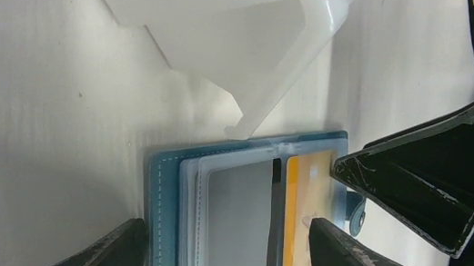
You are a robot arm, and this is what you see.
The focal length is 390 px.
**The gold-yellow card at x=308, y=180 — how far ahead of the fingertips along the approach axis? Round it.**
Looks like 2 inches.

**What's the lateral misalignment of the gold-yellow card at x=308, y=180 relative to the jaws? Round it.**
Estimate: 2 inches right.

